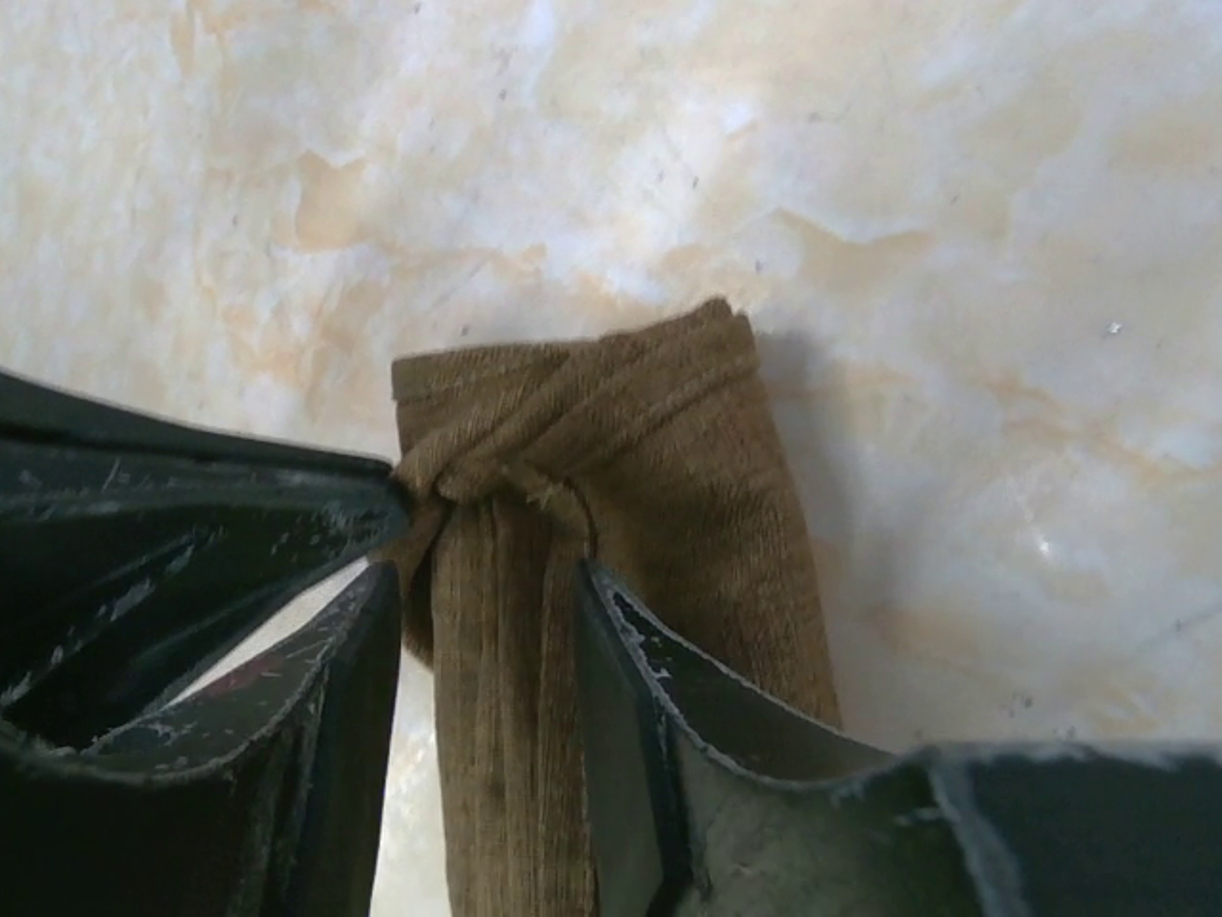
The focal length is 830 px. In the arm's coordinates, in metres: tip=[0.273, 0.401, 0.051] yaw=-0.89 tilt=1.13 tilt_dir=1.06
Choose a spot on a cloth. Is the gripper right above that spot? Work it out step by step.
Cloth: at (589, 447)
Going straight down, the gripper lands at: (538, 577)
Offset right in the picture ~ 0.012 m
Offset up in the picture ~ 0.025 m
Picture right, in the arm's axes = (cos(yaw), sin(yaw)) = (cos(-0.89), sin(-0.89)) = (0.629, -0.777)
Picture up, in the arm's axes = (-sin(yaw), cos(yaw)) = (0.777, 0.629)
Move = offset right * picture right + offset up * picture up = 0.012 * (0.629, -0.777) + 0.025 * (0.777, 0.629) = (0.027, 0.006) m
Goal = tip + move = (0.273, 0.401) + (0.027, 0.006) = (0.300, 0.407) m
Distance to move = sqrt(0.027**2 + 0.006**2) = 0.028 m
Lined up (within 0.02 m)? 0.028 >= 0.02, so no
